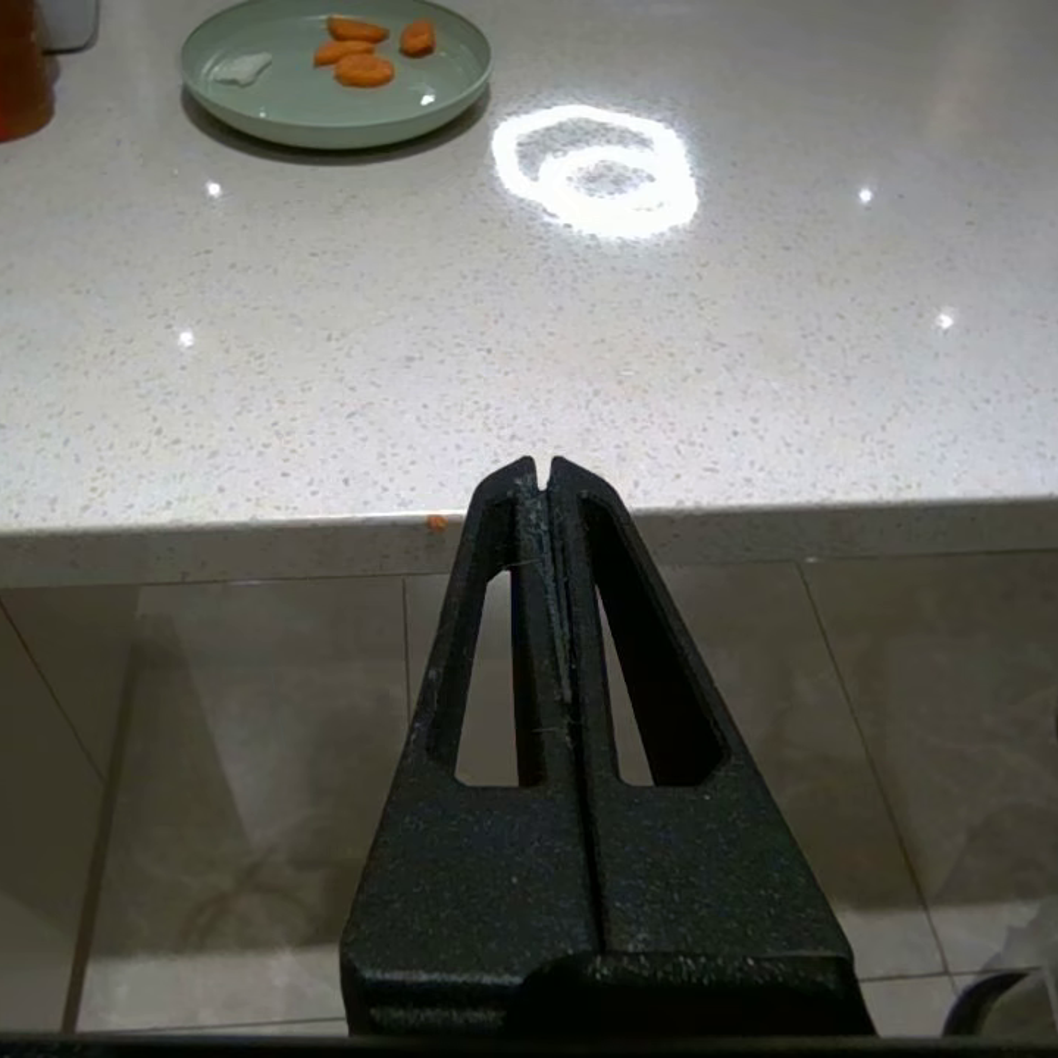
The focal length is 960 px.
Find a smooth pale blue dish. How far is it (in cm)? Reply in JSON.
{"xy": [293, 108], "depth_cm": 59.4}
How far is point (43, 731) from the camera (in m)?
0.905
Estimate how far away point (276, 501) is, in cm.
38.8
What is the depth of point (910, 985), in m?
1.084
